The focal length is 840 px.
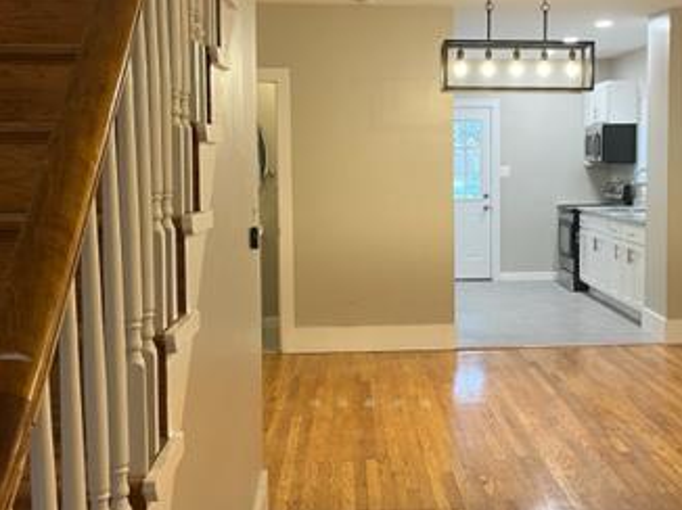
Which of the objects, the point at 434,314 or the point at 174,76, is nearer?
the point at 174,76

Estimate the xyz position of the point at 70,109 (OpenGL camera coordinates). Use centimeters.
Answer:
(-33, 18, -106)

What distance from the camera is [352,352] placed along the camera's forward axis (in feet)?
20.2

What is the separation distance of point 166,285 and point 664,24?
18.0 feet

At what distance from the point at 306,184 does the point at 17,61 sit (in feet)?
12.9

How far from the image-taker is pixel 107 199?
1147 millimetres

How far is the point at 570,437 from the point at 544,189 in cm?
560

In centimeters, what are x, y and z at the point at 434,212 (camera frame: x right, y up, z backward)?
(68, 31, -606)

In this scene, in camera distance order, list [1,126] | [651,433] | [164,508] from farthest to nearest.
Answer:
[651,433]
[1,126]
[164,508]

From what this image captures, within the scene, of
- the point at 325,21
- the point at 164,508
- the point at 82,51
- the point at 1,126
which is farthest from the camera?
the point at 325,21

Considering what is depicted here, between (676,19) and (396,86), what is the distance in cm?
210

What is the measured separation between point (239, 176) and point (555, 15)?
14.6 ft

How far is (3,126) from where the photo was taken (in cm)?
205

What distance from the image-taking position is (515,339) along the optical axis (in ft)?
21.1

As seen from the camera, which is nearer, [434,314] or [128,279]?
[128,279]

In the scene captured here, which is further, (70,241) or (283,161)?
(283,161)

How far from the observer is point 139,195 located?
130 cm

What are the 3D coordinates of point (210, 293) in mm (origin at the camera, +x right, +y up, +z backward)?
(-316, -93, -2120)

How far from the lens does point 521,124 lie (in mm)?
9273

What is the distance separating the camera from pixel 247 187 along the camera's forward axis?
286 centimetres

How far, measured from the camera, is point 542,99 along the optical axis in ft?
30.3

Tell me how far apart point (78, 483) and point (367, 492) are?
2.68m

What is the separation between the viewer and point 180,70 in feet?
5.56
